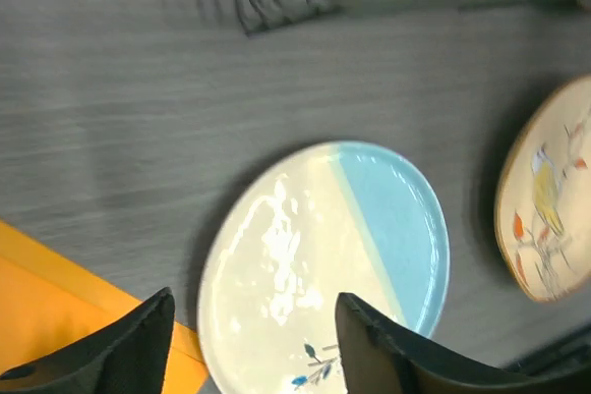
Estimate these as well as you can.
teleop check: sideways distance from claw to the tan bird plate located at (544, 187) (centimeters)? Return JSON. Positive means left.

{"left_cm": -26.0}

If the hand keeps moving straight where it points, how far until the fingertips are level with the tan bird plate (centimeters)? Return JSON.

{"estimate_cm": 18.9}

